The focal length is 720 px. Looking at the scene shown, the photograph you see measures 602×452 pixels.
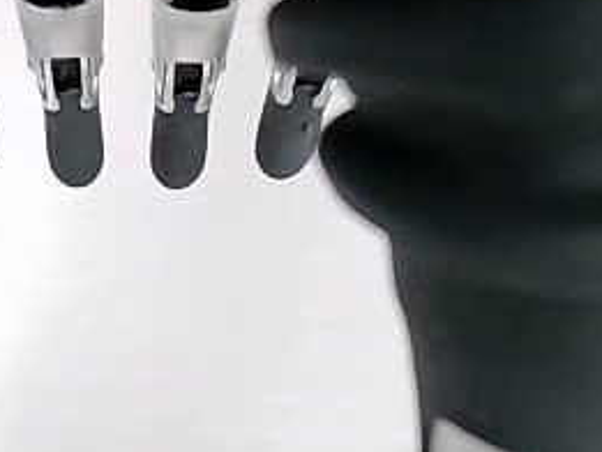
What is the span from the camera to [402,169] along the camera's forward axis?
65mm

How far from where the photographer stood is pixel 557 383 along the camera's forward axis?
0.215 feet

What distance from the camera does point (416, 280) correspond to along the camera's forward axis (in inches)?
2.71

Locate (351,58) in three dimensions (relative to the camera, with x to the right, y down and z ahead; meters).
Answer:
(0.004, -0.013, 0.062)

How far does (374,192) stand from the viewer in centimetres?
6.7

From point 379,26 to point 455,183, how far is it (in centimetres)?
1.3

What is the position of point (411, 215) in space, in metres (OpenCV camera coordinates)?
(0.009, -0.001, 0.064)

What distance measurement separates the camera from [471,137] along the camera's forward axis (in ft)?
0.20

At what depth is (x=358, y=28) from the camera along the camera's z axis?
61 mm

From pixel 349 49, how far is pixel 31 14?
10.2 cm

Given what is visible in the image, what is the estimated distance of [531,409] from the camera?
68 millimetres

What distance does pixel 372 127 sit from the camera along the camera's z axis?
0.07 metres

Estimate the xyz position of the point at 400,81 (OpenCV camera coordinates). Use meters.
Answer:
(0.007, -0.010, 0.060)

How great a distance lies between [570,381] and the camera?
0.07 meters
